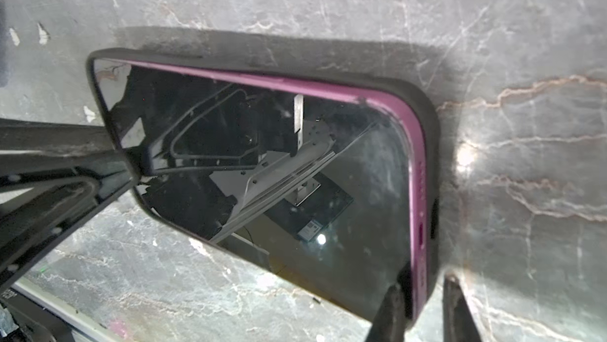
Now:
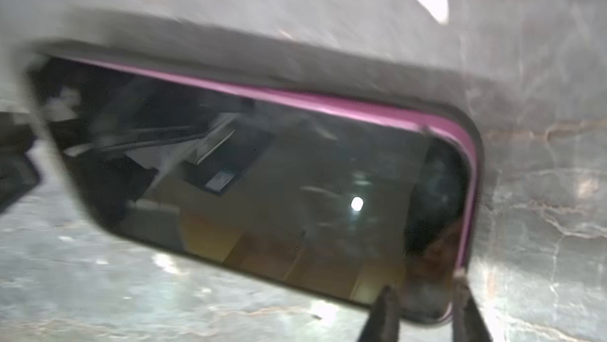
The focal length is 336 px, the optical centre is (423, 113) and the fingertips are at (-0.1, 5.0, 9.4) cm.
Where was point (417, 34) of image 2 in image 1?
[365, 10]
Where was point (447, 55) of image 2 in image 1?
[393, 27]
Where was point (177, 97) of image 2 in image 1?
[190, 91]
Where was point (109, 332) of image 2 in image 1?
[166, 307]
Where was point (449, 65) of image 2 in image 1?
[397, 38]
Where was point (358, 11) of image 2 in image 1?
out of view
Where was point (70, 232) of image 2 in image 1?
[132, 217]
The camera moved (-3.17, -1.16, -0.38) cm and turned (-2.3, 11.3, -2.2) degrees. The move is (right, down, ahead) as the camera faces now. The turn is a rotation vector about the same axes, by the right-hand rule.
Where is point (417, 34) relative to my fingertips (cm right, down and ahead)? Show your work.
Match in image 1: (365, 10)
Lens distortion: small
With the camera's turn undone = (365, 10) rotated by (2.3, -11.3, 2.2) degrees = (297, -15)
Disparity in x = 297 − 417 = -120 px
Pixels from centre = 297 − 423 = -126 px
Depth = (focal length × move right − pixels from centre × move ahead) / disparity = (336 × (-3.17) − (-126) × (-0.38)) / (-120) = (-1065.12 − 47.88) / (-120) = -1113 / (-120) = 9.3 cm
Right of the camera ≈ -0.2 cm
Down from the camera ≈ -2.0 cm
From the fingertips = (right, down, depth) − fingertips = (-0.2, -2.0, 9.3) − (-0.1, 5.0, 9.4) = (-0.1, -7.0, -0.1) cm
Between the fingers? no
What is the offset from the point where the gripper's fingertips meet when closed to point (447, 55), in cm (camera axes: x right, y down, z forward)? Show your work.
Match in image 1: (393, 27)
Lens distortion: small
With the camera's turn undone = (393, 27) rotated by (2.3, -11.3, 2.2) degrees = (327, 6)
Disparity in x = 327 − 447 = -120 px
Pixels from centre = 327 − 423 = -96 px
Depth = (focal length × move right − pixels from centre × move ahead) / disparity = (336 × (-3.17) − (-96) × (-0.38)) / (-120) = (-1065.12 − 36.48) / (-120) = -1101.6 / (-120) = 9.2 cm
Right of the camera = (x − centre x) × depth / focal length = (447 − 423) × 9.2 / 336 = 0.7 cm
Down from the camera = (y − centre y) × depth / focal length = (55 − 113) × 9.2 / 336 = -1.6 cm
From the fingertips = (right, down, depth) − fingertips = (0.7, -1.6, 9.2) − (-0.1, 5.0, 9.4) = (0.8, -6.6, -0.2) cm
Between the fingers? no
